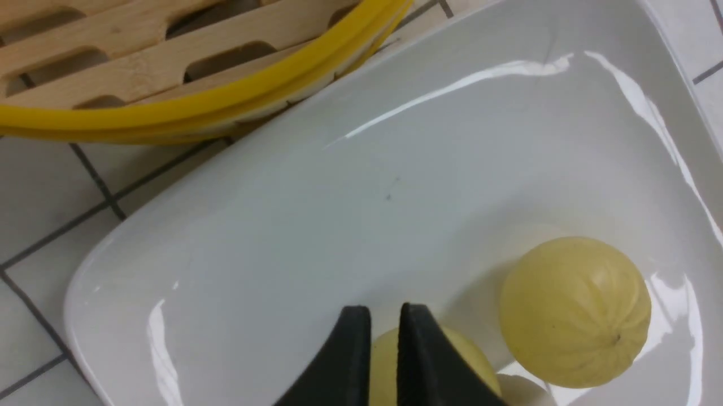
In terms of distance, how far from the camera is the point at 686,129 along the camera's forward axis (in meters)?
0.214

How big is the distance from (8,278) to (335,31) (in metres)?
0.147

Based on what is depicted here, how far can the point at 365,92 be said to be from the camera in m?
0.178

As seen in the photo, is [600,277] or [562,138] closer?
[600,277]

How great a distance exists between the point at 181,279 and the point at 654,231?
7.27 inches

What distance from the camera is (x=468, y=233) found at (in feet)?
0.653

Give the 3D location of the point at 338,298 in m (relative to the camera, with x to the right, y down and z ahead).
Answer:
(-0.010, 0.034, 0.194)

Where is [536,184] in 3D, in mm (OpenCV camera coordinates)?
(68, -10, 201)

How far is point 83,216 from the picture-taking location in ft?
0.600

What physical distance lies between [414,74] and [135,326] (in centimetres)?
13.3

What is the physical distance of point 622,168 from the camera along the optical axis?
0.201 m

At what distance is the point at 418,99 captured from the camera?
0.186 metres

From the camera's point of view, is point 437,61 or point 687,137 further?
point 687,137

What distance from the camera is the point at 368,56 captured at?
0.177m

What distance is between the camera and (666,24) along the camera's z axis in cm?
20.9

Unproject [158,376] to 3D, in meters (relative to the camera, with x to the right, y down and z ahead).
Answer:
(-0.074, 0.060, 0.184)

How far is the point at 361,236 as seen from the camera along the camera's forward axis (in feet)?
0.632

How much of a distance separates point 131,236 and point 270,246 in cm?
4.7

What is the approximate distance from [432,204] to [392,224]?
0.017 m

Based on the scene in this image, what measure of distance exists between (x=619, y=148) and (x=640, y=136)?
0.061ft
